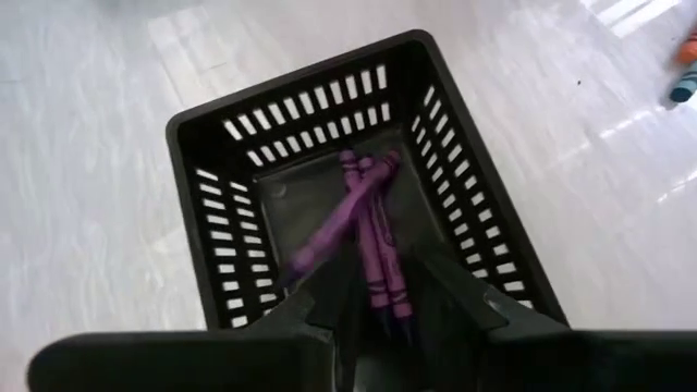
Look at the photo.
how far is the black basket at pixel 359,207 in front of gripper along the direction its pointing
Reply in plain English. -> Around 6.2 centimeters forward.
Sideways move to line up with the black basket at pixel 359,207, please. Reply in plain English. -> It comes to 0.6 centimeters to the left.
